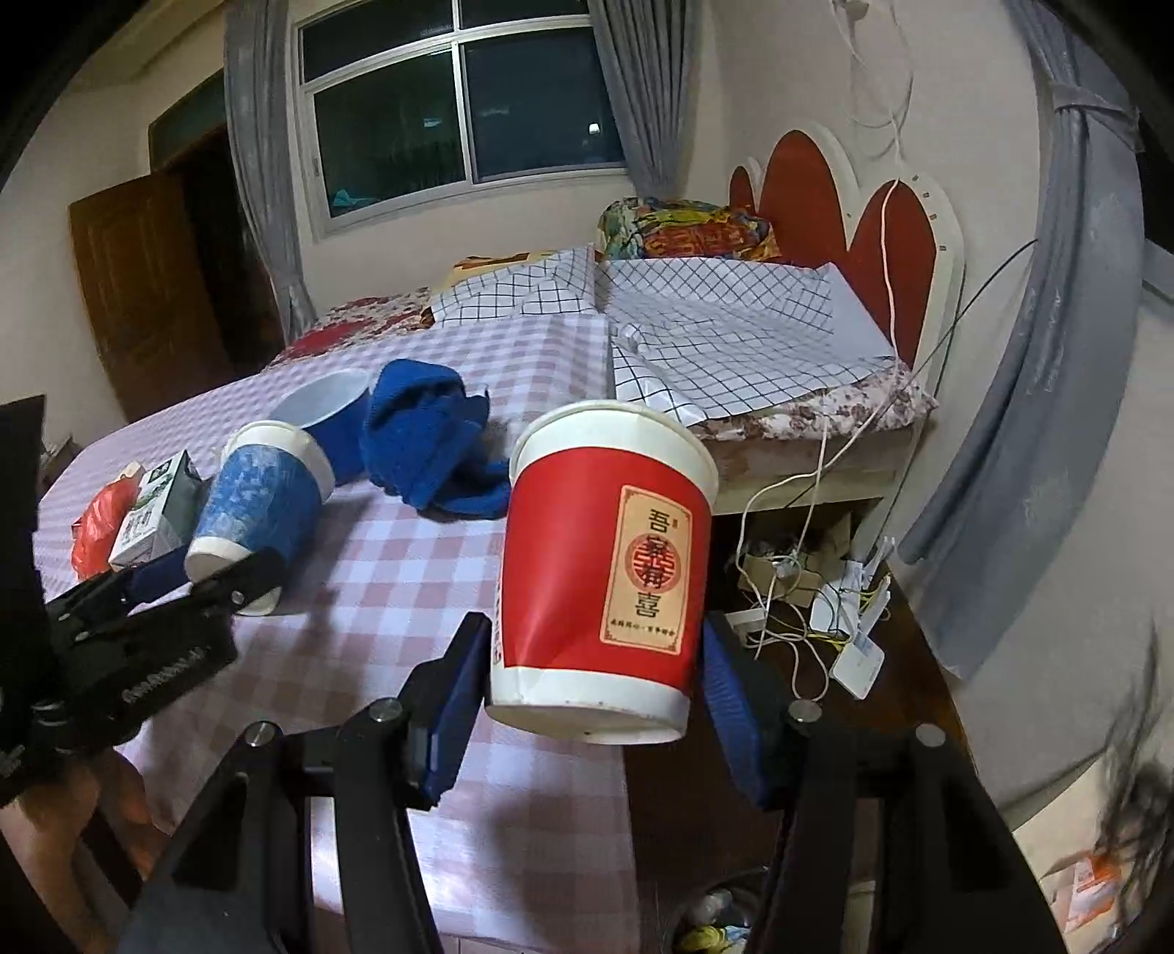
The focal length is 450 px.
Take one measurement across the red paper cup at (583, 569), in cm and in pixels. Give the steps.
Real span ≈ 5.2 cm
Edge pixels: (502, 560), (706, 583)
Span in pixels = √((706 - 502)² + (583 - 560)²) = 205 px
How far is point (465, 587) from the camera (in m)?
0.186
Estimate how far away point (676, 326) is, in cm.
107.2
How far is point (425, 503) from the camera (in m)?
0.209
